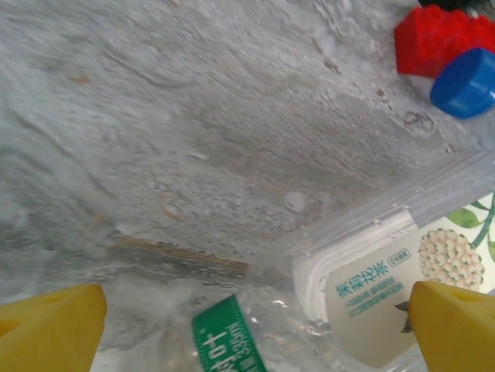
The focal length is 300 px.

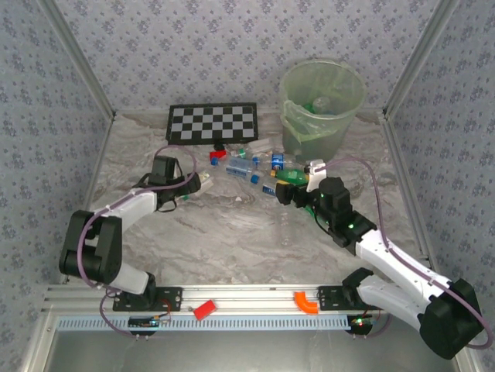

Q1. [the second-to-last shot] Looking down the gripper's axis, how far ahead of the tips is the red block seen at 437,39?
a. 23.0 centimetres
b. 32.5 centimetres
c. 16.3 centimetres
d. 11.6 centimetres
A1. d

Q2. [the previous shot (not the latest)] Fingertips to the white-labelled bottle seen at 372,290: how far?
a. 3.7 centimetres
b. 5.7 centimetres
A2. a

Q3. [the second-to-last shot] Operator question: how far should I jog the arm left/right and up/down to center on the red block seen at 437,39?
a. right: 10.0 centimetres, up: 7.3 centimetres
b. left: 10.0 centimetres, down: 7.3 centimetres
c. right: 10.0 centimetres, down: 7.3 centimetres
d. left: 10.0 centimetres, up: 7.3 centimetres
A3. a

